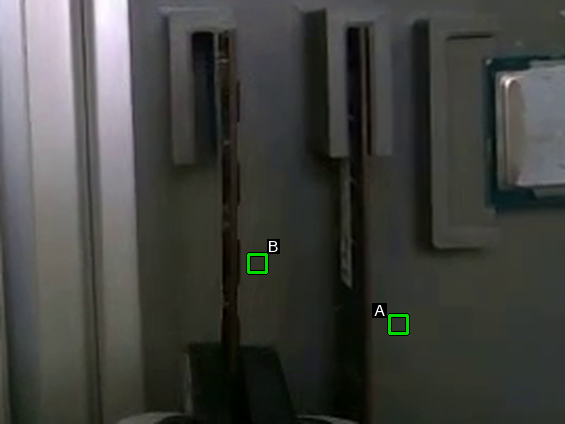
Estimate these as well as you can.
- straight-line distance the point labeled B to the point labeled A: 0.04 m.
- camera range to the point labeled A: 0.23 m.
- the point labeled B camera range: 0.22 m.
